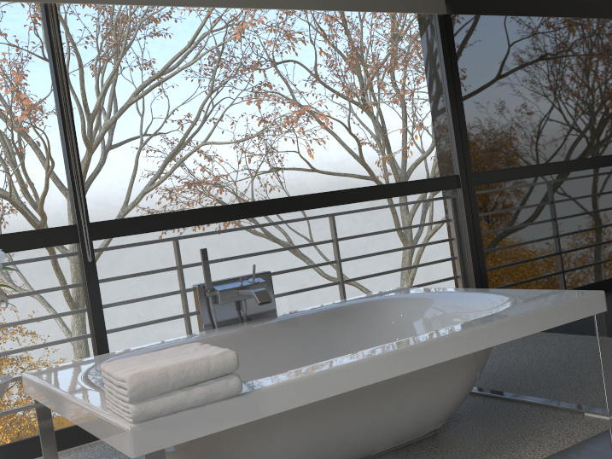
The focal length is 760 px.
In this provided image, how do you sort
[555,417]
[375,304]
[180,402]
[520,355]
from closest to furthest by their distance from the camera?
[180,402] → [555,417] → [375,304] → [520,355]

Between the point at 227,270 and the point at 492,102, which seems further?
the point at 227,270

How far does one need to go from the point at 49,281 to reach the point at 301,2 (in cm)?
249

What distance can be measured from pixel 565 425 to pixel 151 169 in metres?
3.58

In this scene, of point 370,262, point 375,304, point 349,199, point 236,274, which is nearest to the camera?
point 375,304

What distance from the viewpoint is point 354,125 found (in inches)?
260

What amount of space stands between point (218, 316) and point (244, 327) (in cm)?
19

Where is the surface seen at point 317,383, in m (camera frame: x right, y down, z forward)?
(0.03, 0.46, 2.26)

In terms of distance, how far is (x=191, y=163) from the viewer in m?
5.80

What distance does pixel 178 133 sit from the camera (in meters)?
5.78

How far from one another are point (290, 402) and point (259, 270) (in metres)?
3.64

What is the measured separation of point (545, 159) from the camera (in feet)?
15.1

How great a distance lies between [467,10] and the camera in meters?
4.97

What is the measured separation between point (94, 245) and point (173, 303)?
0.69m

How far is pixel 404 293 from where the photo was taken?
3.81 meters

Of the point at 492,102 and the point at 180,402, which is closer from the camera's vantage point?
the point at 180,402

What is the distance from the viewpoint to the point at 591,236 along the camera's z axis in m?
4.39

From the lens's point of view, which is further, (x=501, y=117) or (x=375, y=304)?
(x=501, y=117)

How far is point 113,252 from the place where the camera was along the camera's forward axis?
5.34m

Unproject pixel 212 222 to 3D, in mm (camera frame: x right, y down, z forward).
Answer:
(-514, -40, 4203)

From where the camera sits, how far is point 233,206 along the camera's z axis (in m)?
4.27

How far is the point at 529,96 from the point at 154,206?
273cm

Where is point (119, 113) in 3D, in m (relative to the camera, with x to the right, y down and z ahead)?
(-4.04, -2.50, 16.49)
